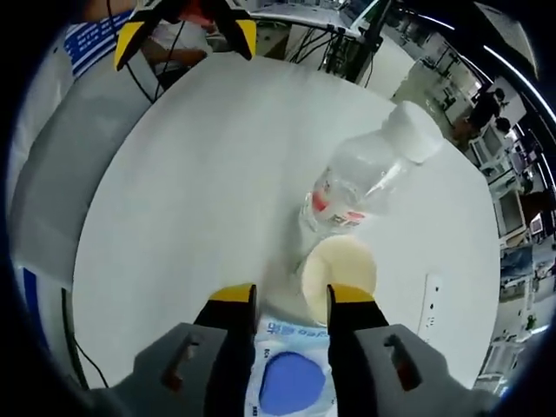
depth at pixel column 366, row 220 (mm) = 129
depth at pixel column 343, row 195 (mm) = 116
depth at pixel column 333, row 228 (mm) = 157
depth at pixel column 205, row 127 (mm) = 253
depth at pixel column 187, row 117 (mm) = 255
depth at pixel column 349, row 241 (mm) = 140
